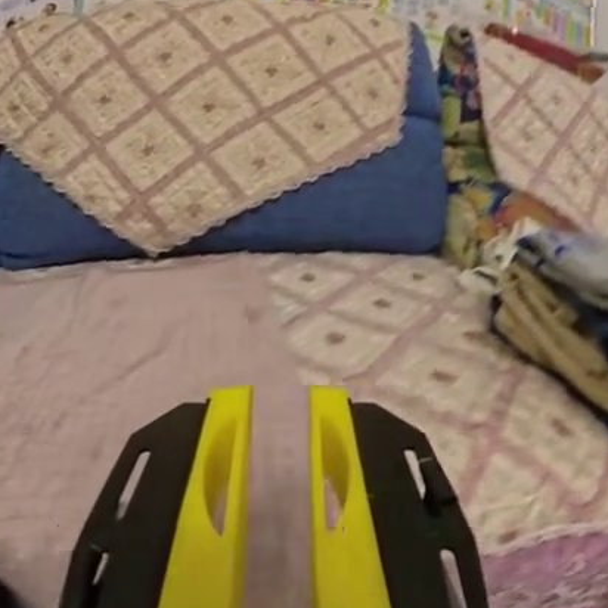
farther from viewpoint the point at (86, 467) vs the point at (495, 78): point at (495, 78)
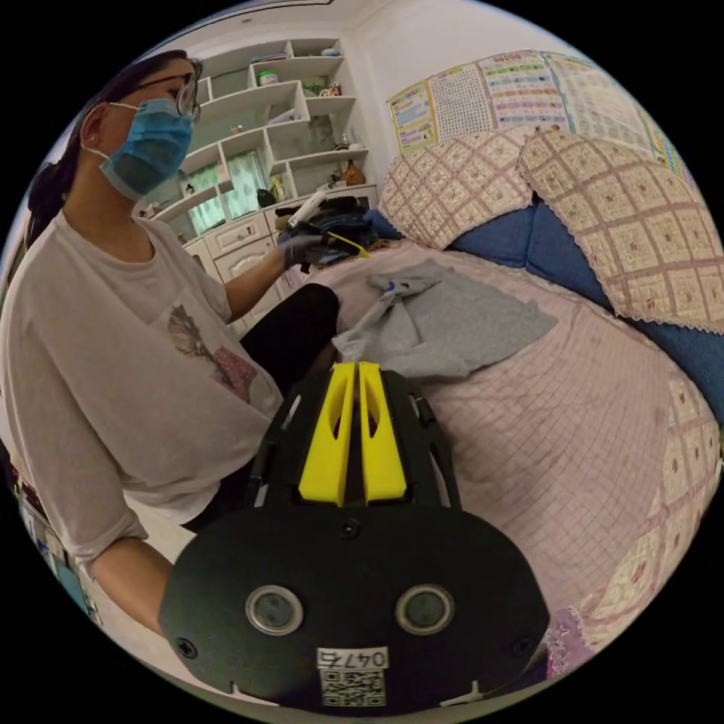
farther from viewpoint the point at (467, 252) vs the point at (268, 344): point at (467, 252)
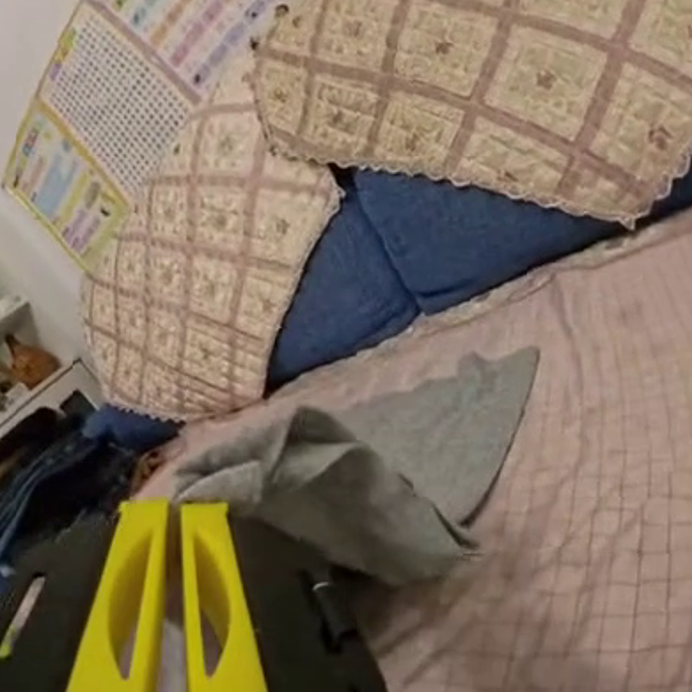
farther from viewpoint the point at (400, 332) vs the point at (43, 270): point at (43, 270)
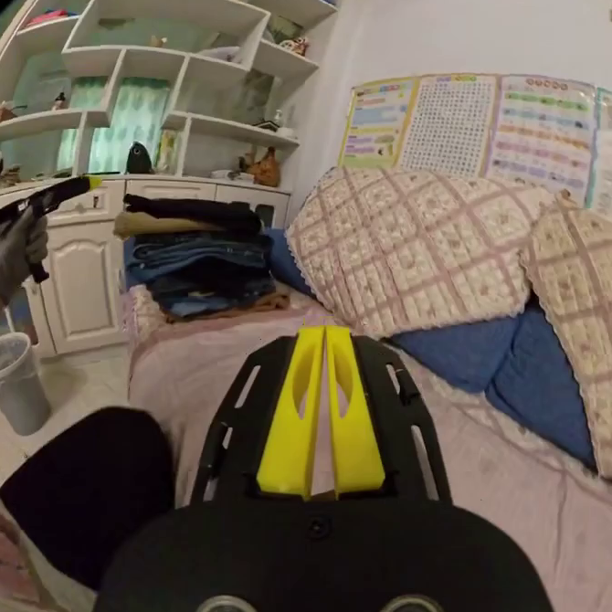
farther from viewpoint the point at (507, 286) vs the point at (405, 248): point at (405, 248)
